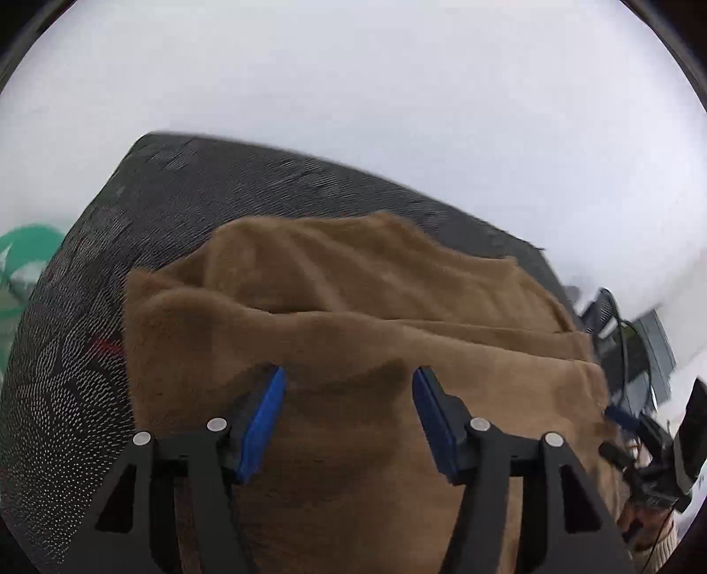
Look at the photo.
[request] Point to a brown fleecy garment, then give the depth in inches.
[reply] column 353, row 300, 7.1 in
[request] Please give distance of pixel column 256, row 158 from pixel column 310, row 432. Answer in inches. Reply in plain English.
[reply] The distance of pixel column 256, row 158 from pixel column 310, row 432 is about 10.5 in.
